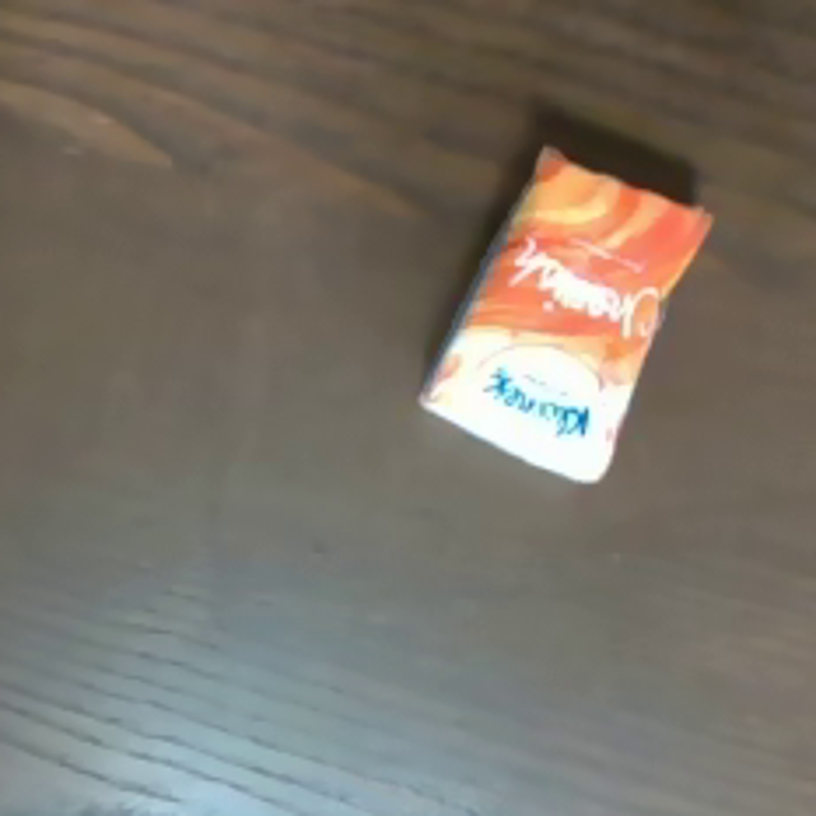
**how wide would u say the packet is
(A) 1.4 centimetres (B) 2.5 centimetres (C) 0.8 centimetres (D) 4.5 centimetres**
D

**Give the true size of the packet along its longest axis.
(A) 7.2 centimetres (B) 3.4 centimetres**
A

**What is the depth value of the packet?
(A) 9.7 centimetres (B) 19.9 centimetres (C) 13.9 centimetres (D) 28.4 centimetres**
D

